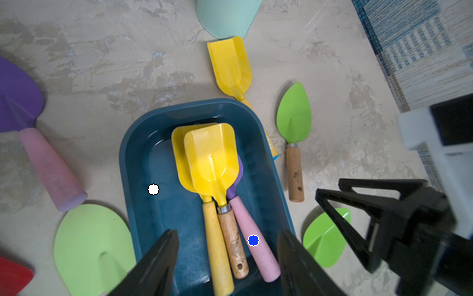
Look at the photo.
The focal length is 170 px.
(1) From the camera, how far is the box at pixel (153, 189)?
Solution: Around 8.5 inches.
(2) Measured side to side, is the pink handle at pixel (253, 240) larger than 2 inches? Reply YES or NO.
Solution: NO.
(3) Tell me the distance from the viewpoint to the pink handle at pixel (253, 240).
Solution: Around 8.3 inches.
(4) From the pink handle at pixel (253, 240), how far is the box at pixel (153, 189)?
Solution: Around 5.6 inches.
